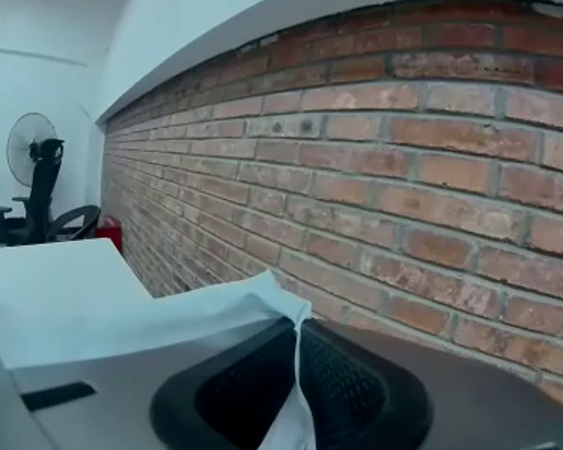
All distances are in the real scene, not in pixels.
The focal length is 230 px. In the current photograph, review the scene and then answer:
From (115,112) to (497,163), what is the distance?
7.919ft

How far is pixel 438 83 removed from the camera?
0.912ft

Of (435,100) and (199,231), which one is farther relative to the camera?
(199,231)

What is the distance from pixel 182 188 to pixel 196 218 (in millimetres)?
157

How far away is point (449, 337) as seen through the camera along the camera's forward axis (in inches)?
11.84

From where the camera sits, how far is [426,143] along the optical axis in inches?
12.09

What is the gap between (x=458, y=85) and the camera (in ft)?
0.849

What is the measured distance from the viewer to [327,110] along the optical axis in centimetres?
42.0

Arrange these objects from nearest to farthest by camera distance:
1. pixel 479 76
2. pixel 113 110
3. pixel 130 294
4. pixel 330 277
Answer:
pixel 479 76 < pixel 330 277 < pixel 130 294 < pixel 113 110

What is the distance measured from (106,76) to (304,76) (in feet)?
8.786

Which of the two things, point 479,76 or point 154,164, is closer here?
point 479,76

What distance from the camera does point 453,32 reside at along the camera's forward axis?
0.794 feet

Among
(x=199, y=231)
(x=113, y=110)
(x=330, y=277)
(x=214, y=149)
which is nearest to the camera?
(x=330, y=277)

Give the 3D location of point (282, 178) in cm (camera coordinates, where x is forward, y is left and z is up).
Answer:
(51.1, -0.1, 10.7)

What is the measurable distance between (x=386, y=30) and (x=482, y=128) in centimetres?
25.8

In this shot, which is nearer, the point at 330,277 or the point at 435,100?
the point at 435,100

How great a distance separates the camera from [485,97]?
0.235 meters

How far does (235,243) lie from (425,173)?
0.503 meters

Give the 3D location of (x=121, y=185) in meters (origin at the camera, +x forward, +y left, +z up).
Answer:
(1.627, 1.293, 0.299)

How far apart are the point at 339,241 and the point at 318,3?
465mm

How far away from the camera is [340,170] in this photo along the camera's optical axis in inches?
16.28

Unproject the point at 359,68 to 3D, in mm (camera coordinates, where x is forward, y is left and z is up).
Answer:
(364, -145, 301)

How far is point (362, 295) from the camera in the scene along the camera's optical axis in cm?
40.3
